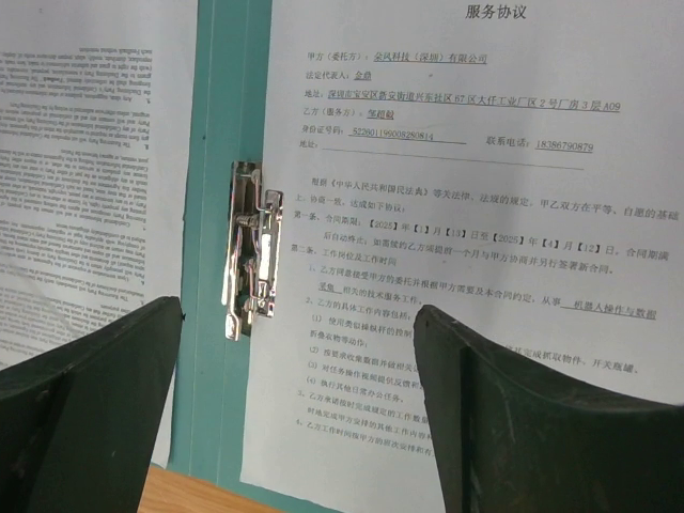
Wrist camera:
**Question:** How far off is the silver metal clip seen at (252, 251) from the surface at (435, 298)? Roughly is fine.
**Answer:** approximately 10 centimetres

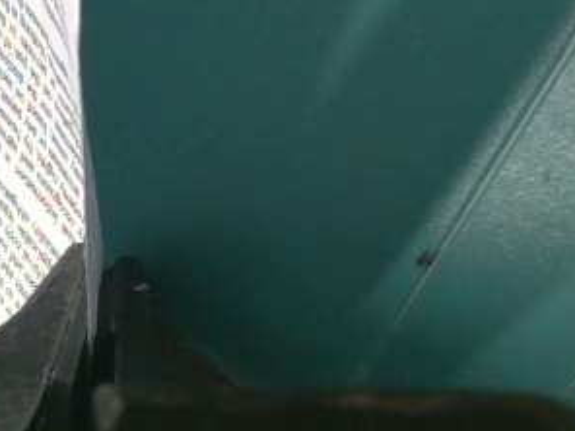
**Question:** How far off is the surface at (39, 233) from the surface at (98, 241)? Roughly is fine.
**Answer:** approximately 3 centimetres

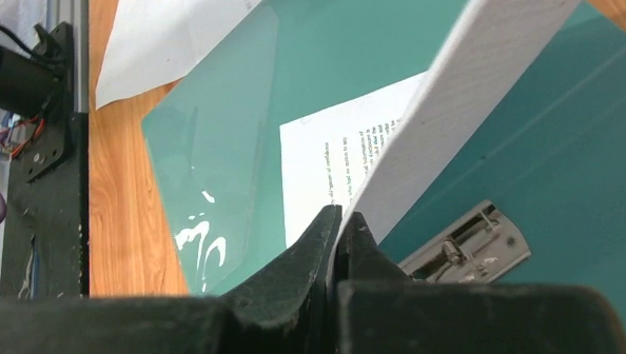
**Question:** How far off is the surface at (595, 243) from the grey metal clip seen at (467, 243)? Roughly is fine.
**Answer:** approximately 6 centimetres

